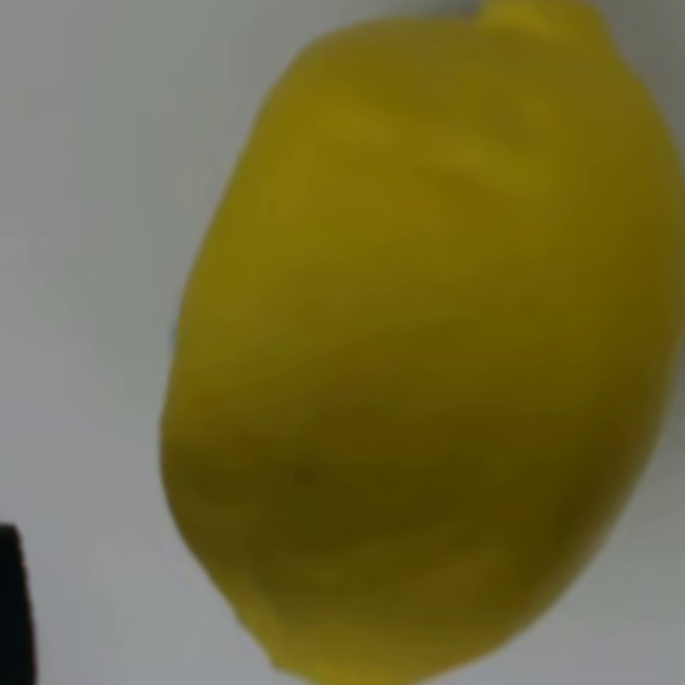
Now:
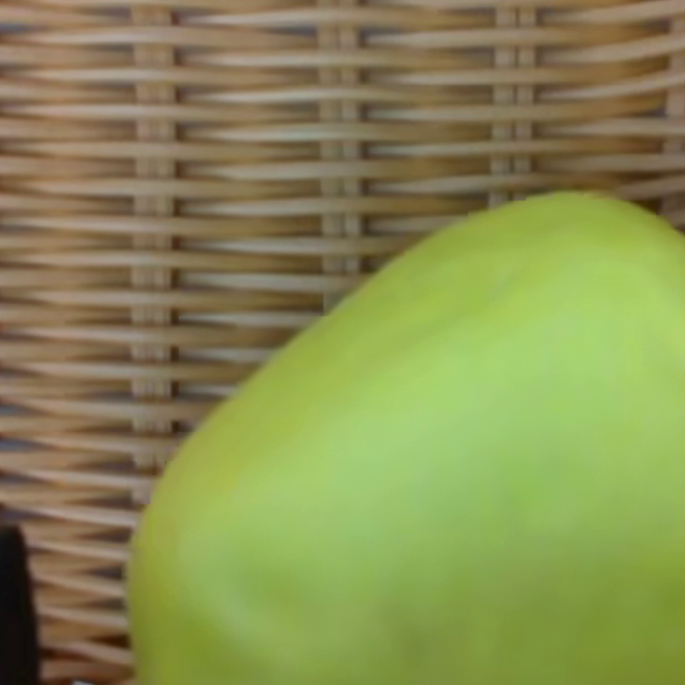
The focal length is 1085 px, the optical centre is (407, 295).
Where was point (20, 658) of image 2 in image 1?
on the gripper
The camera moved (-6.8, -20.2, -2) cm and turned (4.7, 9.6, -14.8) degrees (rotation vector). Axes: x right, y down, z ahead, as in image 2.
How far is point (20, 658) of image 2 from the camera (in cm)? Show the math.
Match in image 1: it moves with the camera, so can't triangulate
Estimated depth: about 11.6 cm
